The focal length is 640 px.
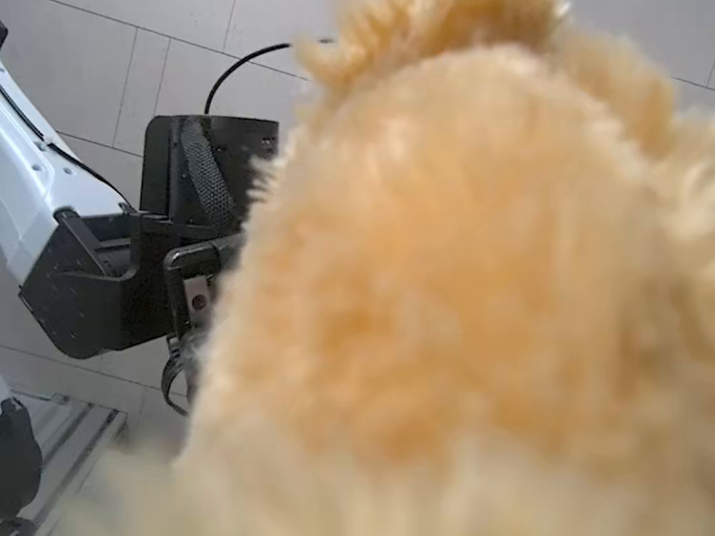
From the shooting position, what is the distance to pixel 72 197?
37.3 centimetres

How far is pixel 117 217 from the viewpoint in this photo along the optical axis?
1.258ft

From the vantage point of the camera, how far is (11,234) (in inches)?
14.72

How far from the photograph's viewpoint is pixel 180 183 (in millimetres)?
339

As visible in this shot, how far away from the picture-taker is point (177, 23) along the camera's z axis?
2.286 feet

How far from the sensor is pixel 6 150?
0.376 meters

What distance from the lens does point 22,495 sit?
18.48 inches

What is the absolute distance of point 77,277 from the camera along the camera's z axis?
1.156 feet
